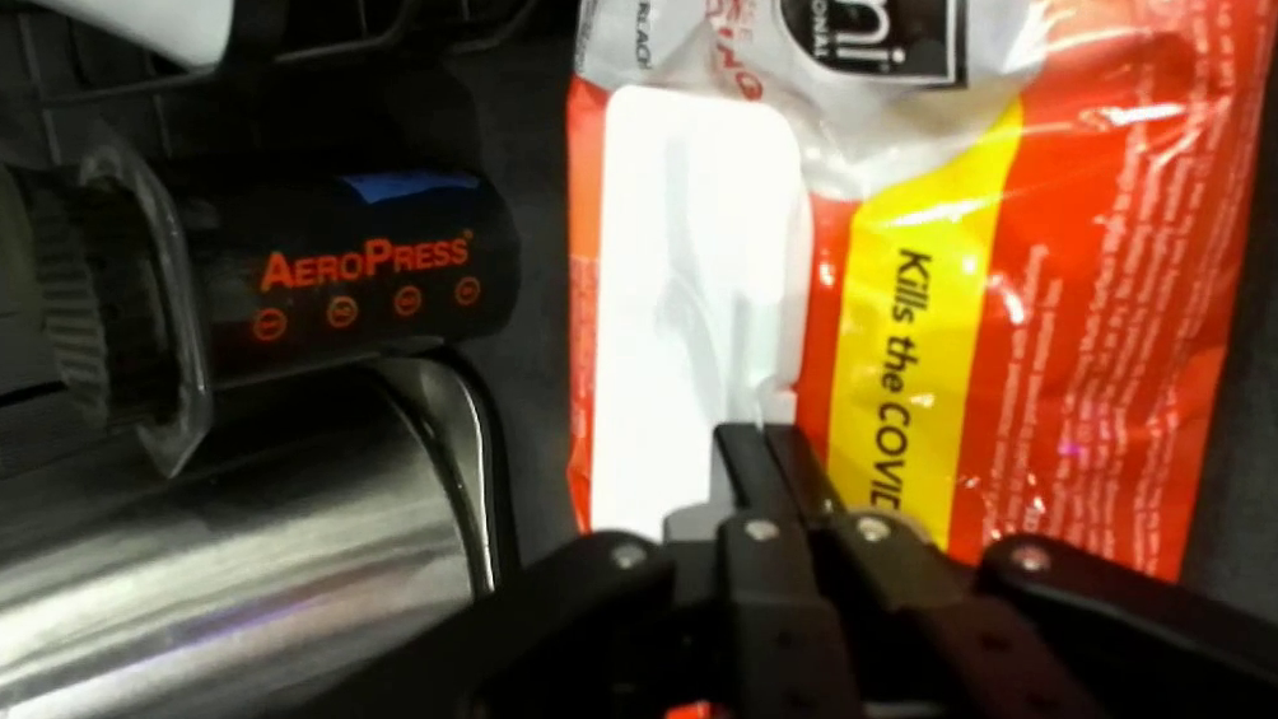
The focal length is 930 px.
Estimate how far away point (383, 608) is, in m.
0.337
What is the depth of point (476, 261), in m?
0.313
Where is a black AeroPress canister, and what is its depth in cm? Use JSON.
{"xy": [219, 274], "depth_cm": 26.0}
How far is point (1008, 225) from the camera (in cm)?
14.7
